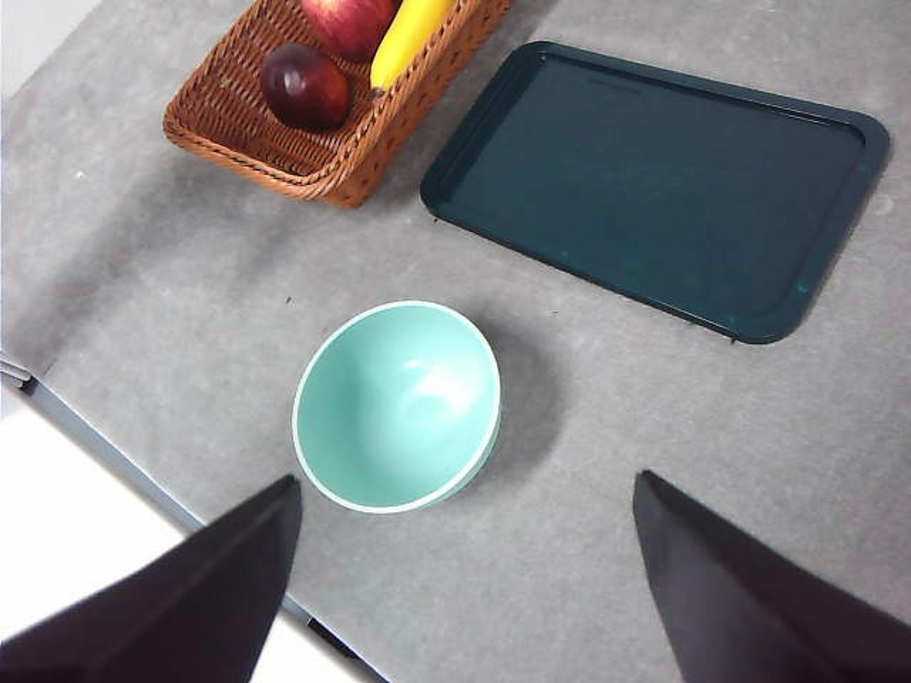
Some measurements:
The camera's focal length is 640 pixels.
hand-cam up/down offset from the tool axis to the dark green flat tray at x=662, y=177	2 cm up
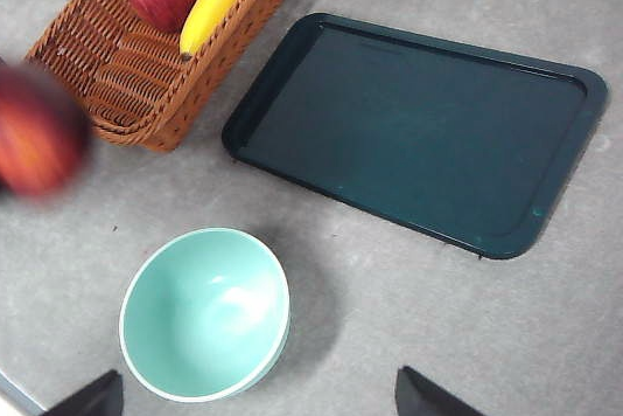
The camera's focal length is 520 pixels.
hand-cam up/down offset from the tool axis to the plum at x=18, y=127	5 cm up
